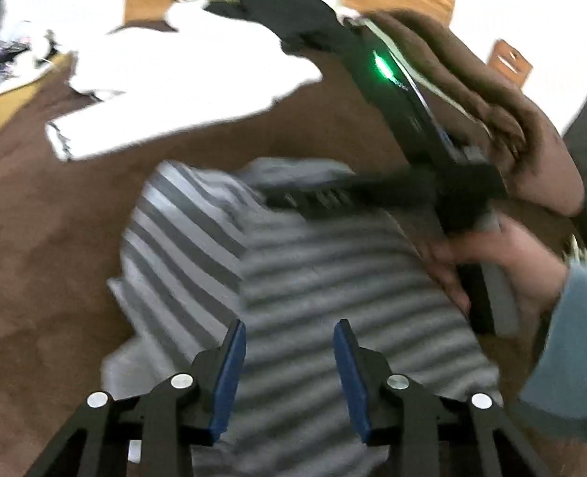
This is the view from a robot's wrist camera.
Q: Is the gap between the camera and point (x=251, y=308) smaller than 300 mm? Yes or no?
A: yes
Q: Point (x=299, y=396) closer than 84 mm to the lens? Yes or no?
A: no
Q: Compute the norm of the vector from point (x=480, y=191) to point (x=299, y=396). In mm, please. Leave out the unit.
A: 152
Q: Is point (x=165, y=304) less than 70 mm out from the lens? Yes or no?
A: no
